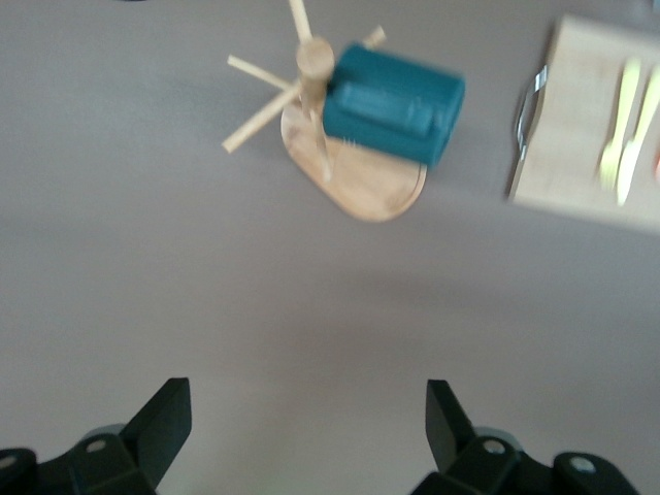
[request] Quick one: depth of the cup near (397, 101)?
[reply] 11.2 inches from the camera.
[request] Depth reading at the spot at pixel (90, 21)?
[reply] Around 19.5 inches.
[request] the depth at the stand near (361, 179)?
[reply] That's 21.7 inches.
[request] Tell me the distance from the camera to the spot at pixel (290, 235).
[reply] Approximately 22.5 inches.
[request] Quick one: depth of the spot at pixel (576, 212)?
[reply] About 22.9 inches from the camera.
[request] I'm trying to figure out if the spot at pixel (135, 72) or the spot at pixel (110, 377) is closer to the camera. Which?
[reply] It looks like the spot at pixel (135, 72) is nearer.
